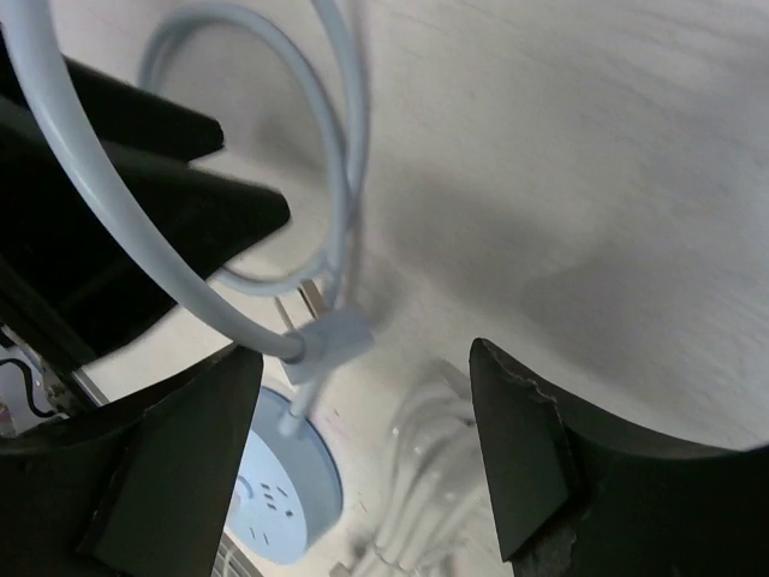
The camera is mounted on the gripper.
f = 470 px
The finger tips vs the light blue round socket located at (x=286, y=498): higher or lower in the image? higher
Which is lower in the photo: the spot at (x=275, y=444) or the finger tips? the spot at (x=275, y=444)
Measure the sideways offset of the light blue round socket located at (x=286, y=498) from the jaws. 4.5 centimeters left
